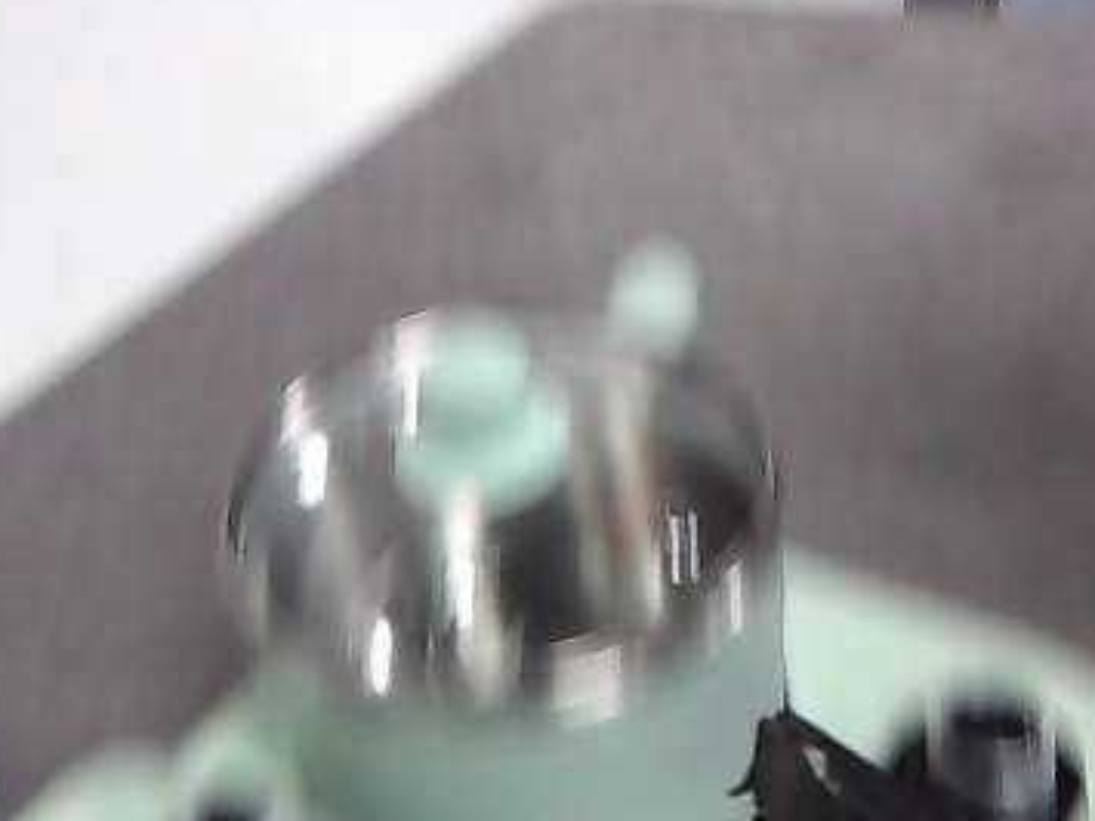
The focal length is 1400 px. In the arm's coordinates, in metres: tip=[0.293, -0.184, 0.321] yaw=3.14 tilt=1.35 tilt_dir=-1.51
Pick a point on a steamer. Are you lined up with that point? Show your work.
Steamer: at (507, 751)
Going straight down, the gripper lands: below the picture
Offset right in the picture ≈ -0.014 m
Offset up in the picture ≈ 0.160 m
Picture right, in the arm's axes = (cos(yaw), sin(yaw)) = (cos(3.14), sin(3.14)) = (-1.000, 0.002)
Picture up, in the arm's axes = (-sin(yaw), cos(yaw)) = (-0.002, -1.000)
Move = offset right * picture right + offset up * picture up = -0.014 * (-1.000, 0.002) + 0.160 * (-0.002, -1.000) = (0.014, -0.160) m
Target = tip + move = (0.293, -0.184) + (0.014, -0.160) = (0.307, -0.344) m
Length of the move = sqrt(0.014^2 + (-0.160)^2) = 0.161 m
Lined up (within 0.02 m)? 0.161 >= 0.02, so no
